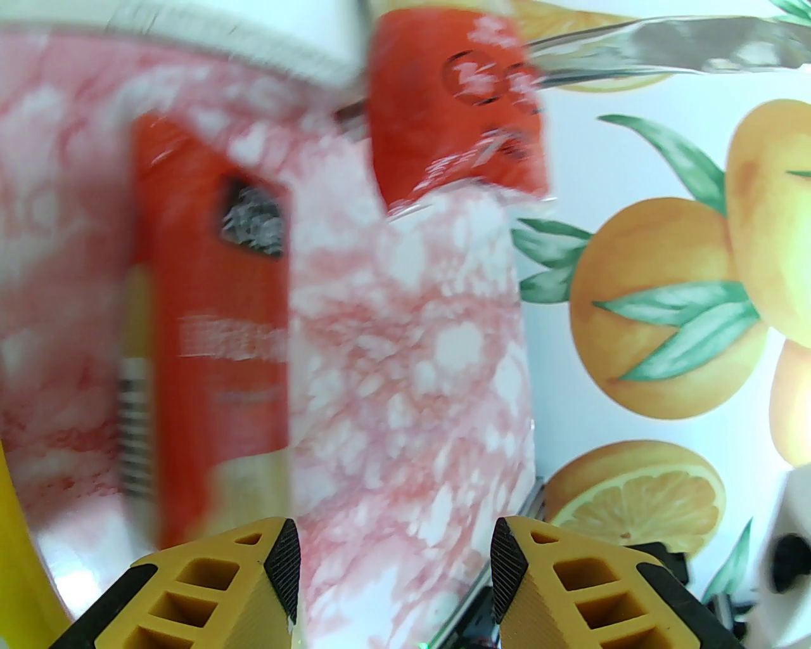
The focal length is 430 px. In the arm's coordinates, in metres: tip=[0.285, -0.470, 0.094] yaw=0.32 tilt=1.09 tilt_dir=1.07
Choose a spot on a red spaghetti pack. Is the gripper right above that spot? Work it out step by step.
Red spaghetti pack: at (452, 106)
Spot straight below the gripper: (186, 474)
Error right in the image ≈ 0.020 m
Error up in the image ≈ 0.119 m
Image right, in the arm's axes = (cos(yaw), sin(yaw)) = (cos(0.32), sin(0.32)) = (0.949, 0.315)
Image up, in the arm's axes = (-sin(yaw), cos(yaw)) = (-0.315, 0.949)
Move = error right * image right + error up * image up = 0.020 * (0.949, 0.315) + 0.119 * (-0.315, 0.949) = (-0.019, 0.119) m
Goal = tip + move = (0.285, -0.470) + (-0.019, 0.119) = (0.266, -0.351) m
Distance to move = sqrt((-0.019)^2 + 0.119^2) = 0.121 m
Lined up (within 0.02 m)? 0.121 >= 0.02, so no
